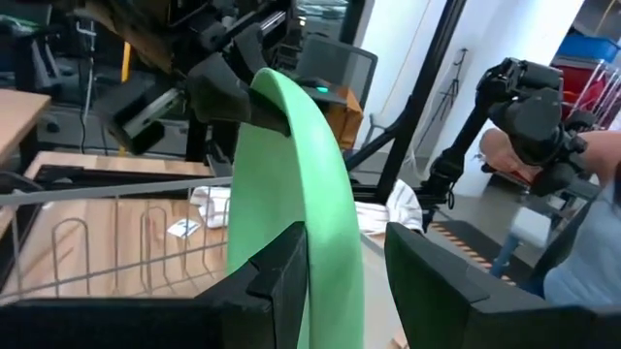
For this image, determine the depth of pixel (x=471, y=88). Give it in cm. 372.7
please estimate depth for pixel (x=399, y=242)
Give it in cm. 8.8
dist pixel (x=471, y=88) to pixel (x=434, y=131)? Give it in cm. 72.3
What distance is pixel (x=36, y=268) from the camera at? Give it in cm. 38.2
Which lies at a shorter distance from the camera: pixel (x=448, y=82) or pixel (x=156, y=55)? pixel (x=156, y=55)
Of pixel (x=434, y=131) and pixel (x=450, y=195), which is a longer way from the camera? pixel (x=434, y=131)
